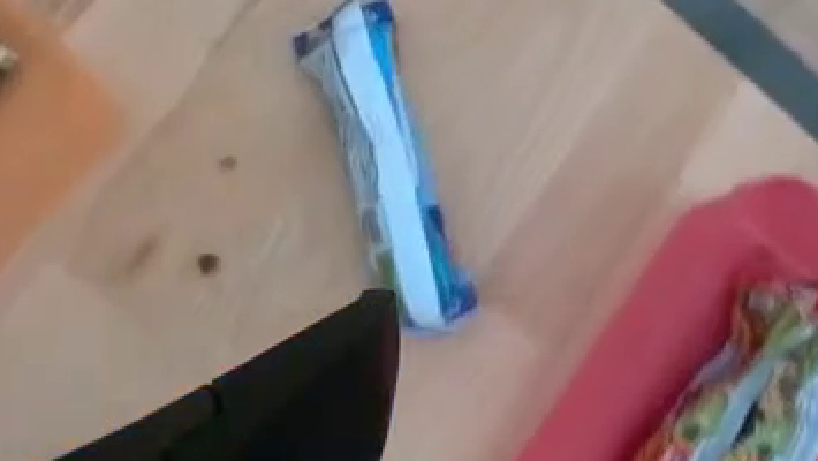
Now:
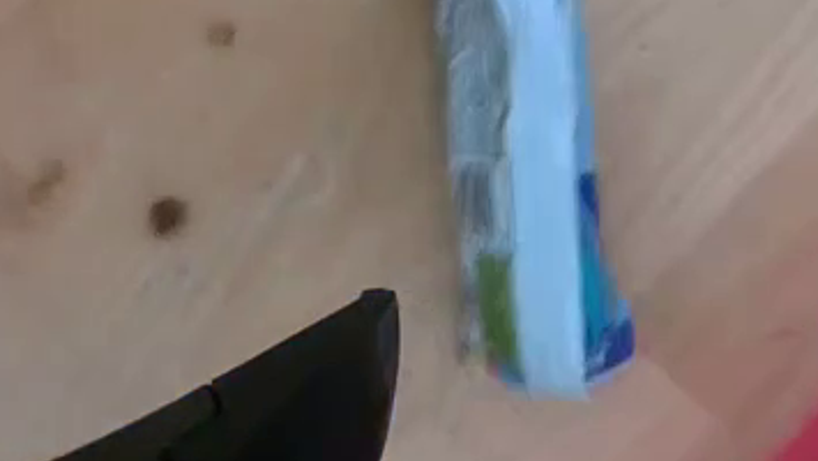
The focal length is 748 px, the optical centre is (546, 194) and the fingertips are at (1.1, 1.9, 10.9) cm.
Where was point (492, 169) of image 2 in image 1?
[376, 209]
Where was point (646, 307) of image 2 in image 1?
[485, 276]
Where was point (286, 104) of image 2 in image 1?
[266, 194]
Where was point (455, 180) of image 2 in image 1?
[360, 220]
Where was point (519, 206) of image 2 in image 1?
[390, 224]
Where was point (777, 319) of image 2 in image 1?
[570, 277]
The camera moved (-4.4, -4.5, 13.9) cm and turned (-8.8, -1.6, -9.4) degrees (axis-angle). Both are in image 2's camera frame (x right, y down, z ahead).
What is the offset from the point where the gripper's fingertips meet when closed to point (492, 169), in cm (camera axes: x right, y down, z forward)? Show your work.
Same point in image 1: (376, 209)
Lens distortion: small
Corrected for the turn = (376, 209) rotated by (8.8, 1.6, 9.4) degrees = (405, 68)
Shift in y = 68 − 169 = -101 px
Pixels from centre = 68 − 194 = -126 px
Depth = (focal length × move down − pixels from centre × move ahead) ÷ shift = (748 × (-4.5) − (-126) × 13.9) ÷ (-101) = (-3366 − (-1751.4)) ÷ (-101) = -1614.6 ÷ (-101) = 16.0 cm
Right of the camera = (x − centre x) × depth ÷ focal length = (492 − 546) × 16.0 ÷ 748 = -1.2 cm
Down from the camera = (y − centre y) × depth ÷ focal length = (169 − 194) × 16.0 ÷ 748 = -0.5 cm
From the fingertips = (right, down, depth) − fingertips = (-1.2, -0.5, 16.0) − (1.1, 1.9, 10.9) = (-2.3, -2.4, 5.1) cm
Between the fingers? no
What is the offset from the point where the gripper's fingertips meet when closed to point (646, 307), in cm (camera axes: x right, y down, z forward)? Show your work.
Same point in image 1: (485, 276)
Lens distortion: small
Corrected for the turn = (485, 276) rotated by (8.8, 1.6, 9.4) degrees = (503, 152)
Shift in y = 152 − 307 = -155 px
Pixels from centre = 152 − 194 = -42 px
Depth = (focal length × move down − pixels from centre × move ahead) ÷ shift = (748 × (-4.5) − (-42) × 13.9) ÷ (-155) = (-3366 − (-583.8)) ÷ (-155) = -2782.2 ÷ (-155) = 17.9 cm
Right of the camera = (x − centre x) × depth ÷ focal length = (646 − 546) × 17.9 ÷ 748 = 2.4 cm
Down from the camera = (y − centre y) × depth ÷ focal length = (307 − 194) × 17.9 ÷ 748 = 2.7 cm
From the fingertips = (right, down, depth) − fingertips = (2.4, 2.7, 17.9) − (1.1, 1.9, 10.9) = (1.3, 0.8, 7.0) cm
Between the fingers? no
